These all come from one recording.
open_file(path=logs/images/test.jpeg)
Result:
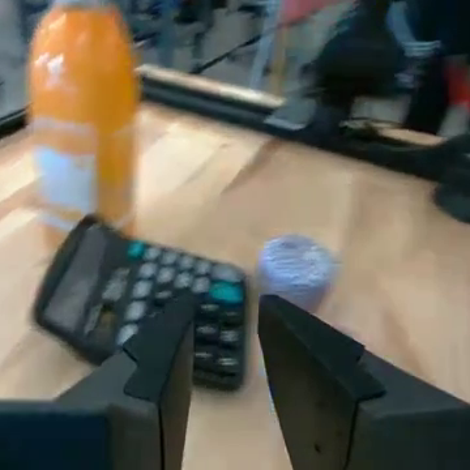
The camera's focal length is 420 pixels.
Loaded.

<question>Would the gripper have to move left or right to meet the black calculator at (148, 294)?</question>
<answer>Left</answer>
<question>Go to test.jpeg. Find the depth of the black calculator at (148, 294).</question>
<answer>Roughly 311 mm</answer>
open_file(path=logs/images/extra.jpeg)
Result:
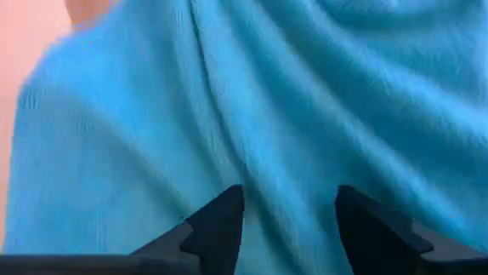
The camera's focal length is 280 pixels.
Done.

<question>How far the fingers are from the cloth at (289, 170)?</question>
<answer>Roughly 12 mm</answer>
